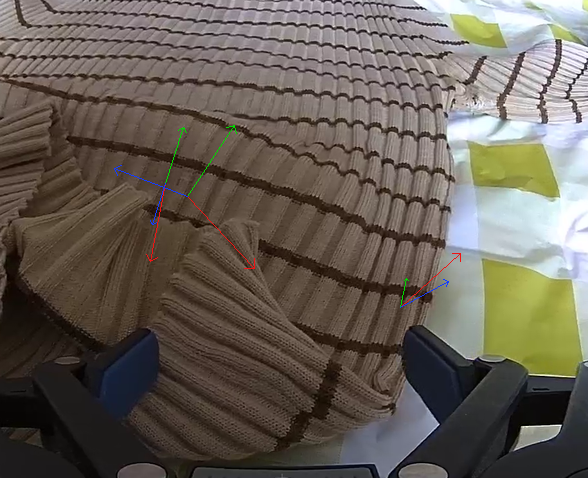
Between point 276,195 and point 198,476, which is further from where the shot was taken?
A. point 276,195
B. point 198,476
A
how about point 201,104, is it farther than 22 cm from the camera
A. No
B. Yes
B
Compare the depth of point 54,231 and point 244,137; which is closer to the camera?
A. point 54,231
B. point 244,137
A
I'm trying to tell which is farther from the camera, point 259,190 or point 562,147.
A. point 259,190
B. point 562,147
B
